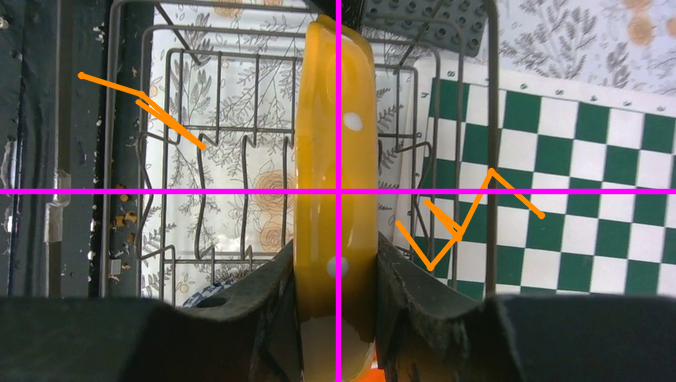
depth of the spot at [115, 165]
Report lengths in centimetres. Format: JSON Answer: {"result_cm": 30}
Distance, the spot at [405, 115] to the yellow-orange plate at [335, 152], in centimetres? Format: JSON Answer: {"result_cm": 22}
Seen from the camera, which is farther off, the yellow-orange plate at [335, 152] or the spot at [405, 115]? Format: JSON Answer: {"result": "spot at [405, 115]"}
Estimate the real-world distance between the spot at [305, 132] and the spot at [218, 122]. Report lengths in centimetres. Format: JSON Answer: {"result_cm": 22}
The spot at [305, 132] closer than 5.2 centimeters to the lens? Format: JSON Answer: {"result": false}
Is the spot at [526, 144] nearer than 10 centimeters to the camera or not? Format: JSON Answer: {"result": false}
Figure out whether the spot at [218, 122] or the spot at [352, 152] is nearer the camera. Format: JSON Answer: {"result": "spot at [352, 152]"}
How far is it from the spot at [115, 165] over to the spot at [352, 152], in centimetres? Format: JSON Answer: {"result_cm": 28}
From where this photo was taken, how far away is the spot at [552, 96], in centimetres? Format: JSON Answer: {"result_cm": 33}
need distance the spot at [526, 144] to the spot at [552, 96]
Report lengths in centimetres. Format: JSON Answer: {"result_cm": 5}
